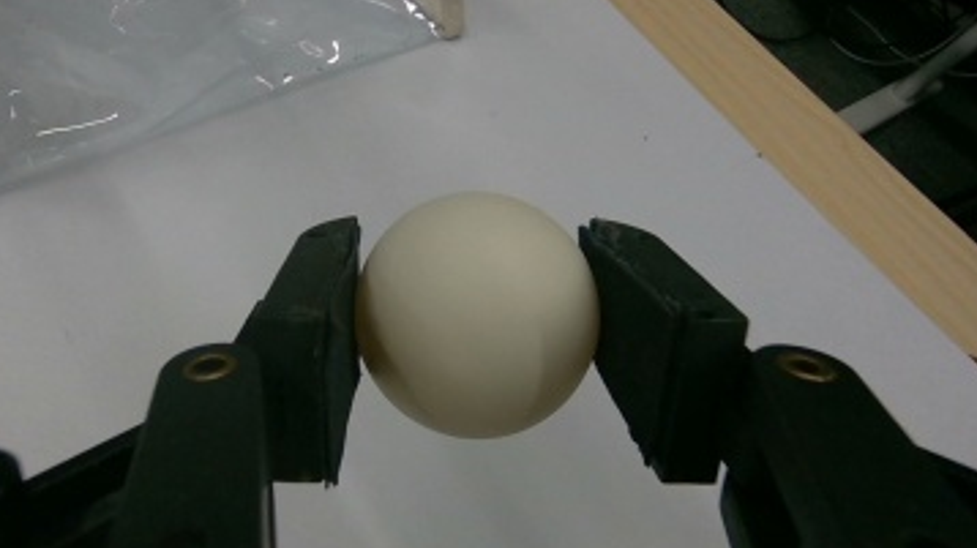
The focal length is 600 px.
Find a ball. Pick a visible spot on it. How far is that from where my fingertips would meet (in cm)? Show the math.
Where the fingertips would meet: at (471, 265), depth ≈ 11.2 cm
Ball: at (476, 284), depth ≈ 7.9 cm
Ahead = object depth − fingertip depth = 7.9 − 11.2 = -3.3 cm
Right of the fingertips ≈ -0.2 cm
Down from the fingertips ≈ 0.1 cm
Total distance = √(ahead² + right² + down²) = √((-3.3)² + (-0.2)² + 0.1²) = 3.3 cm
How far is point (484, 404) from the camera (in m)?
0.081
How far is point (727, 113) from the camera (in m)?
0.319
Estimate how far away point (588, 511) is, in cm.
19.1
